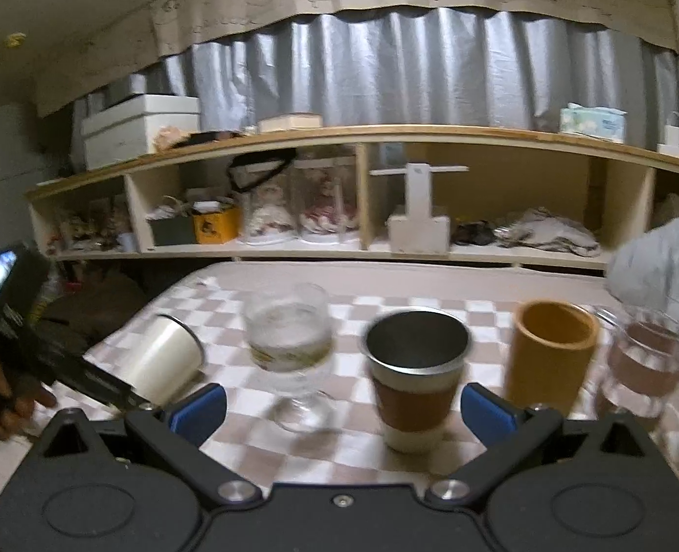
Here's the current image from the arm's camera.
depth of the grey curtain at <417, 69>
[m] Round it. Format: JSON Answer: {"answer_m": 0.94}
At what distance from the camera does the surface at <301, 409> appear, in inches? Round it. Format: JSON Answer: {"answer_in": 13}
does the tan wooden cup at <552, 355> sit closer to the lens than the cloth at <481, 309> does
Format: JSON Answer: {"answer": true}
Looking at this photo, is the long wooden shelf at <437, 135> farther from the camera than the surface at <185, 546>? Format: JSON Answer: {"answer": true}
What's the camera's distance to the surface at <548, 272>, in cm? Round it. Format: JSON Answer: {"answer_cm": 77}
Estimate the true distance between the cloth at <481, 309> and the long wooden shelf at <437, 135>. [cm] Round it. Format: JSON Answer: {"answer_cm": 41}
